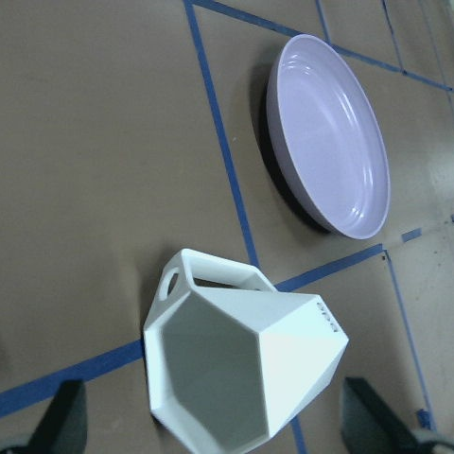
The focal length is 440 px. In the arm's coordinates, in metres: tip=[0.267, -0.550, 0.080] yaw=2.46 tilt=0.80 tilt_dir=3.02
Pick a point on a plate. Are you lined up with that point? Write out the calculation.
Plate: pixel (325, 136)
Spot straight below the gripper: (101, 379)
Offset right in the picture ≈ 0.249 m
Offset up in the picture ≈ 0.221 m
Picture right, in the arm's axes = (cos(yaw), sin(yaw)) = (cos(2.46), sin(2.46)) = (-0.777, 0.630)
Picture up, in the arm's axes = (-sin(yaw), cos(yaw)) = (-0.630, -0.777)
Move = offset right × picture right + offset up × picture up = 0.249 × (-0.777, 0.630) + 0.221 × (-0.630, -0.777) = (-0.333, -0.015) m
Goal = tip + move = (0.267, -0.550) + (-0.333, -0.015) = (-0.066, -0.565) m
Length of the move = √((-0.333)² + (-0.015)²) = 0.333 m
Lined up (within 0.02 m)? 0.333 ≥ 0.02, so no
